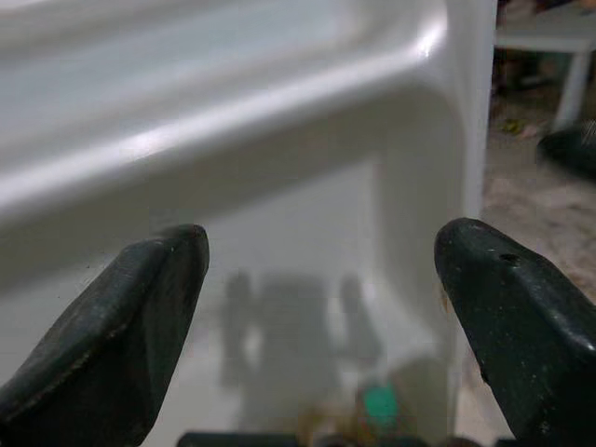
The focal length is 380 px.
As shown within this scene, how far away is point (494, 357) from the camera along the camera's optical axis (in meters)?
0.078

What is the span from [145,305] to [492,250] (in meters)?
0.069

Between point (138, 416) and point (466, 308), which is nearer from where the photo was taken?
point (138, 416)

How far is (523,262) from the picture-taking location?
0.074 m

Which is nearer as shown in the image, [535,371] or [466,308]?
[535,371]

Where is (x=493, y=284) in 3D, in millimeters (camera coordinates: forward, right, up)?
(77, 39, -13)

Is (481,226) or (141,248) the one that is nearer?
(141,248)

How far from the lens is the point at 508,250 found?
8.1 cm

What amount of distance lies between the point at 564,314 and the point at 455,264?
3.1 centimetres

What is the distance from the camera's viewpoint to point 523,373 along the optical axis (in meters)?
0.068

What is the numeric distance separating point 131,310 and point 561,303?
71 mm

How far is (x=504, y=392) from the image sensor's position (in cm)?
7.7

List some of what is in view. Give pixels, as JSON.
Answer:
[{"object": "green cap", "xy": [381, 405]}]

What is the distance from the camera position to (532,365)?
6.6 centimetres

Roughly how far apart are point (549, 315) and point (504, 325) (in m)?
0.011

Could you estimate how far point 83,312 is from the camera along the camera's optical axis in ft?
0.201

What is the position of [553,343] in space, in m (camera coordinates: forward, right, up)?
(0.061, 0.041, -0.020)

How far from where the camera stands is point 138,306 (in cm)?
6.5
